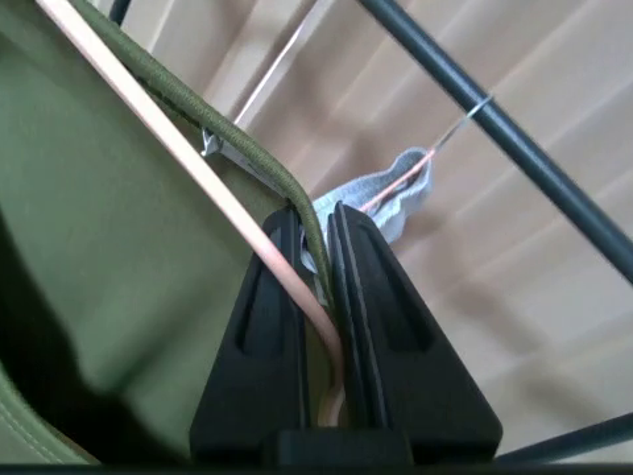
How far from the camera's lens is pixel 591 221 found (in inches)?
14.13

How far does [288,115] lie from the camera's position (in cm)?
70.7

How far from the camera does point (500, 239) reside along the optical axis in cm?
65.1

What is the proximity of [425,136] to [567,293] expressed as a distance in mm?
303

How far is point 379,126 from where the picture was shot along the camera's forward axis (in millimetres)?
661

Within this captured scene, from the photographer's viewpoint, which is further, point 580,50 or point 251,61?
point 251,61

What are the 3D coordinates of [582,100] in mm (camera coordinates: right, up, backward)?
(309, 159, -525)

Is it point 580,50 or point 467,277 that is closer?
point 580,50

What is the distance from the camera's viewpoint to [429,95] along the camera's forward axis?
23.82 inches

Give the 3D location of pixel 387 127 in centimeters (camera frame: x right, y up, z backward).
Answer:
(10.5, 16.4, -65.7)

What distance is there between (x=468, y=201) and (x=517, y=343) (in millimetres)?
257

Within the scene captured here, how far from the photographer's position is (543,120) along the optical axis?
21.88 inches

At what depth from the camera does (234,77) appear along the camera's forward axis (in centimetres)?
73.0

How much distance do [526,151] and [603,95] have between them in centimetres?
23.3

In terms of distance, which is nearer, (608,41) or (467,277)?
(608,41)

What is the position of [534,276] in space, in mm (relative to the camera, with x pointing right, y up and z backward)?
(317, -57, -653)

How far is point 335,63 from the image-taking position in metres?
0.628

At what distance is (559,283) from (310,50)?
0.491 metres

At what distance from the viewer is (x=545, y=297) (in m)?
0.659

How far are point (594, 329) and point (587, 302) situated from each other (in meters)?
0.050

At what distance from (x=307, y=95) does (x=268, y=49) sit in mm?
109
